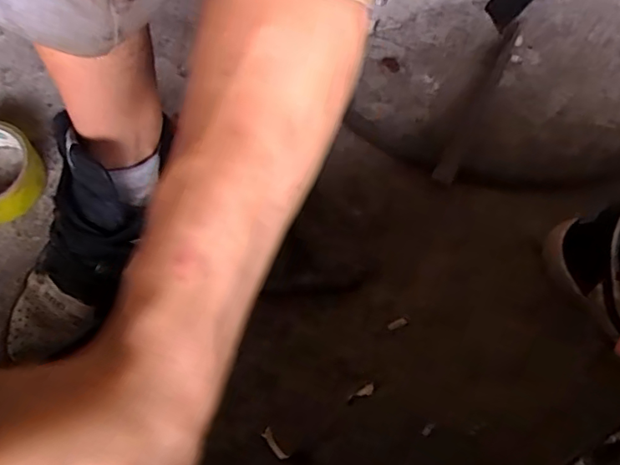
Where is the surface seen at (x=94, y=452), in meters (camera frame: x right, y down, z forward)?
(-0.056, 0.057, 0.130)

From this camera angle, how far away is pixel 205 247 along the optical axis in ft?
0.597

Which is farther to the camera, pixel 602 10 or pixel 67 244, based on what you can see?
pixel 602 10

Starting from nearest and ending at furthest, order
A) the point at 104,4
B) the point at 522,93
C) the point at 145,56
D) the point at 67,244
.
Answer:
the point at 104,4
the point at 145,56
the point at 67,244
the point at 522,93

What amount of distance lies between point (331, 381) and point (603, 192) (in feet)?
1.148

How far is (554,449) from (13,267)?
528 millimetres

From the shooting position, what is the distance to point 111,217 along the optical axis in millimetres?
389

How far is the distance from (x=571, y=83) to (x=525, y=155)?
11.3 centimetres

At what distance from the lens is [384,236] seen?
1.815ft

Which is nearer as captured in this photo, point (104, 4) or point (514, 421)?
point (104, 4)

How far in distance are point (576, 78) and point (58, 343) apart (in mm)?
624

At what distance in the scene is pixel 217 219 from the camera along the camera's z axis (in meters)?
0.188

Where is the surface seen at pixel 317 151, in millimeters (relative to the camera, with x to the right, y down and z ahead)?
(2, -36, 237)

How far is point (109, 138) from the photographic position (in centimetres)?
37.9

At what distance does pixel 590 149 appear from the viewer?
616 millimetres

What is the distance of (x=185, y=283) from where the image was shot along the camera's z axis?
0.570 ft

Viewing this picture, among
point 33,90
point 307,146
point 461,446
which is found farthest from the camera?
point 33,90

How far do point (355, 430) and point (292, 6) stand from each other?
1.209ft

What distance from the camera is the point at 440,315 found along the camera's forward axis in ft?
1.722

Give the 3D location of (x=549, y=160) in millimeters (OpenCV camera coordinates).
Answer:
(254, -78, 611)

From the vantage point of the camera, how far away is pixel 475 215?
1.883 feet

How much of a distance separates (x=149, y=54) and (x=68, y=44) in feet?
0.298
